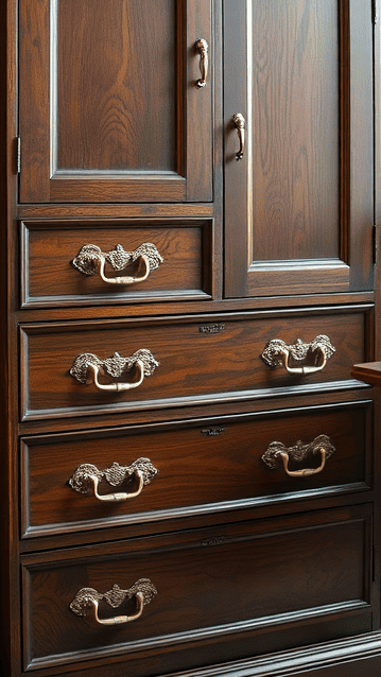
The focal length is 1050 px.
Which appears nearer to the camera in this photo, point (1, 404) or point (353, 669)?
point (1, 404)

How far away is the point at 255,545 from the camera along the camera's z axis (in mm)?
2339

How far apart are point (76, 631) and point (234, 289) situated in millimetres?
775

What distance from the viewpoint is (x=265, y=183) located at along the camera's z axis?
2280 mm

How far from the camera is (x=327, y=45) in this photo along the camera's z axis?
7.62 ft

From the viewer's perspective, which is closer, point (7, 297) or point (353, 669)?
point (7, 297)

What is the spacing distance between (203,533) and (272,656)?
13.6 inches

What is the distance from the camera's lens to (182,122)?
2.16 m

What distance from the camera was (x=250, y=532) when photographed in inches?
91.6

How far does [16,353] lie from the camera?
6.67ft

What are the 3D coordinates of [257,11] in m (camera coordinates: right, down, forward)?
(0.14, -0.71, 2.23)

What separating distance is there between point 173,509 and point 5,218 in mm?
711

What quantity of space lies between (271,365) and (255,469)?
23 cm

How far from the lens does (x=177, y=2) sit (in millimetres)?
2138

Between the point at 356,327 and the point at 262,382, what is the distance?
0.28m

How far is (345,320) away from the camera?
7.90ft

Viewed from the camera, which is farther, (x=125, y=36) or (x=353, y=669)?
(x=353, y=669)

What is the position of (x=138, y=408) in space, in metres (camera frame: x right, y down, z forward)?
(-0.11, 0.14, 2.16)

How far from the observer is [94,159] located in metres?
2.09

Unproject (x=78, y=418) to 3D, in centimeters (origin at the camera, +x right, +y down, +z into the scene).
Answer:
(-22, 16, 211)

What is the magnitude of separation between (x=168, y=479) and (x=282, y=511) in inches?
11.7
